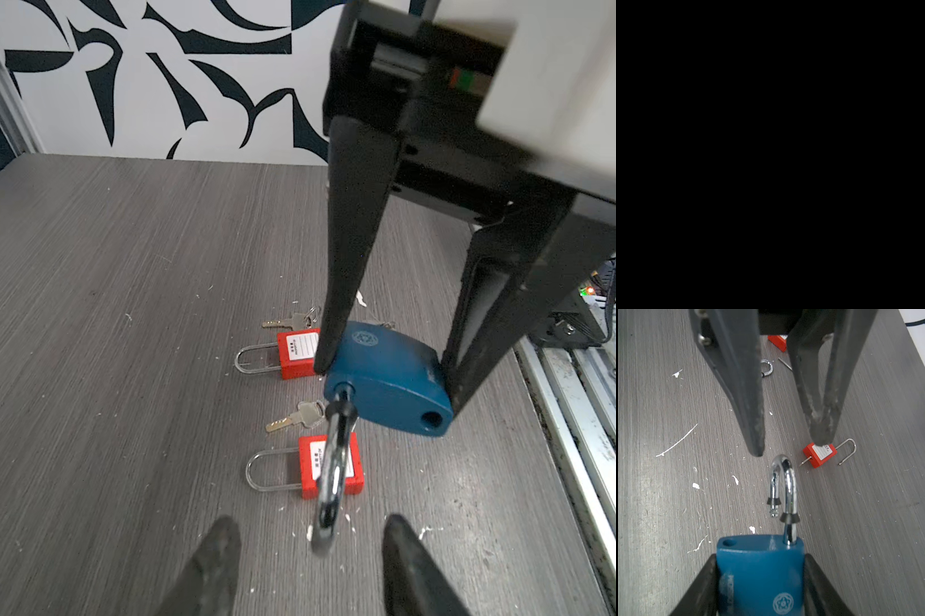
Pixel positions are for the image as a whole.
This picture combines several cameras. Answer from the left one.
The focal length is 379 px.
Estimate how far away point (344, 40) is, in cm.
10.5
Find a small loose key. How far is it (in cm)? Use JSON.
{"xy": [294, 418], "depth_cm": 32.4}
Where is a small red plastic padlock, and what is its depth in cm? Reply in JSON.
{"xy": [297, 356], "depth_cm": 34.3}
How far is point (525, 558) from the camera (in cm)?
26.0
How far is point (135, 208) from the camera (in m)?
0.532
